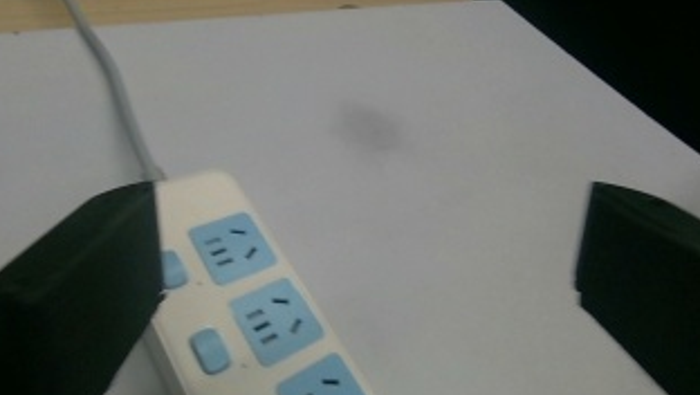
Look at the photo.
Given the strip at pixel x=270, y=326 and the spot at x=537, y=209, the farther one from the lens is the spot at x=537, y=209.
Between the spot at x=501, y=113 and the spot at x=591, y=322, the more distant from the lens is the spot at x=501, y=113.
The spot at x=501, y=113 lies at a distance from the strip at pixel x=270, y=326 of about 34.0 centimetres.
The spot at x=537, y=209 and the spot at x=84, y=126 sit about 33.1 centimetres from each other.
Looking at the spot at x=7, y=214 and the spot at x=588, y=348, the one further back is the spot at x=588, y=348.
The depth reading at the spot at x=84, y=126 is 28.4 centimetres.
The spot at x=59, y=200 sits 24.9 centimetres from the camera.
